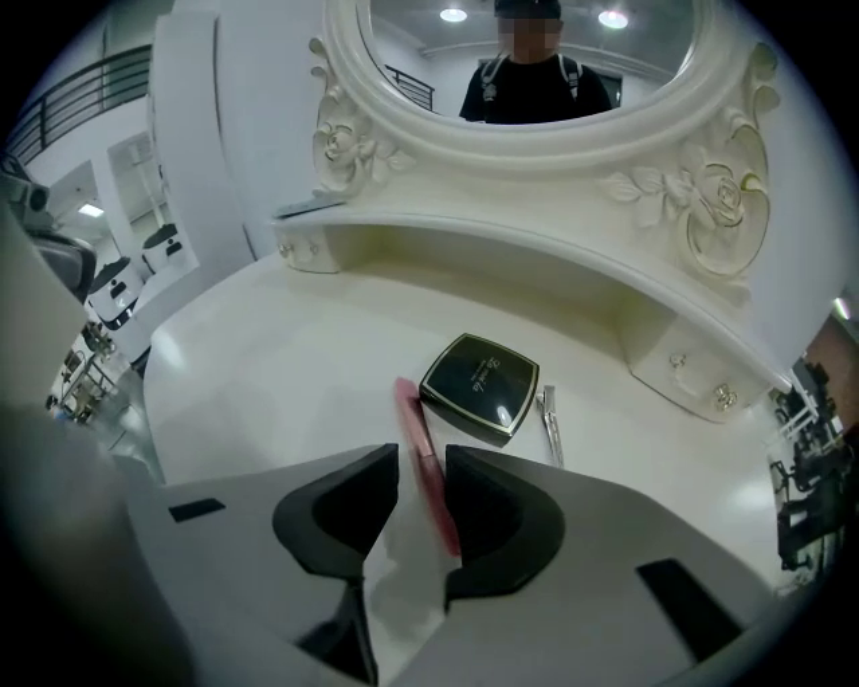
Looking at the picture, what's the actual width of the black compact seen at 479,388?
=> 6.7 cm
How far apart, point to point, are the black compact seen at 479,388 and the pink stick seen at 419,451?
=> 5.3 cm
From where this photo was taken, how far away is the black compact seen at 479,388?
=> 12.2 cm
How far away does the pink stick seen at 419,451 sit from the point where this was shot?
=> 11.2 cm
